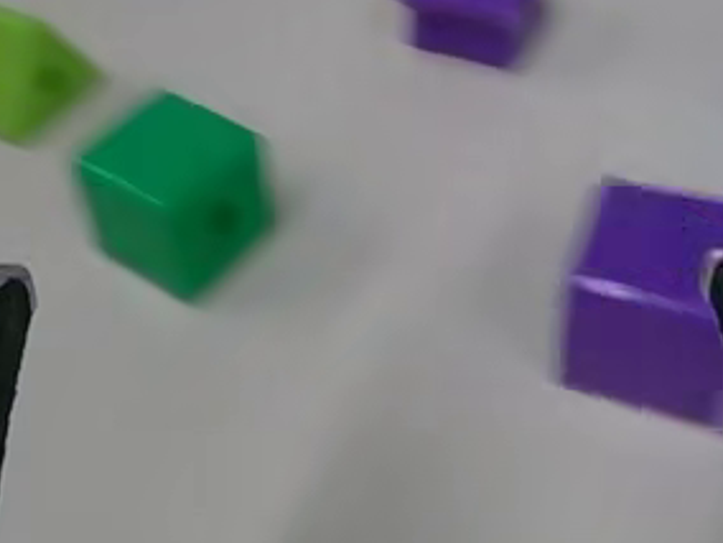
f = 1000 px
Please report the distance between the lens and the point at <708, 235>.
I'd estimate 0.177 m.
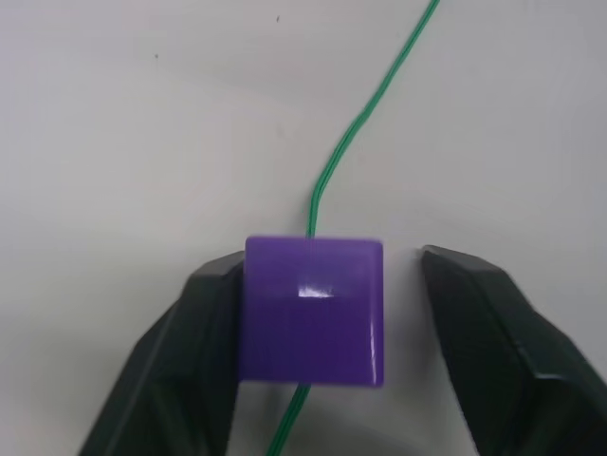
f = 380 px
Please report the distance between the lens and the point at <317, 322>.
I'd estimate 0.075 m.
